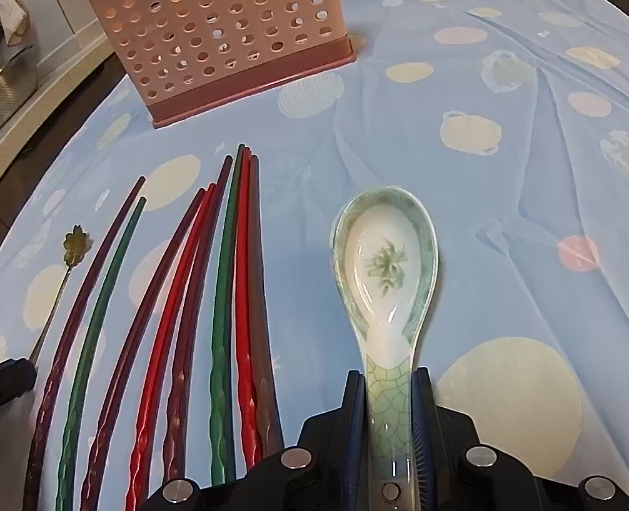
how far away is the spot at (104, 489) from the camera in this shot 12.9 centimetres
How far would I have to move to get from the spot at (186, 282) to the spot at (615, 253) in a straight line? 19.4 centimetres
The spot at (215, 370) is it farther from camera than the spot at (186, 282)? (yes/no) no
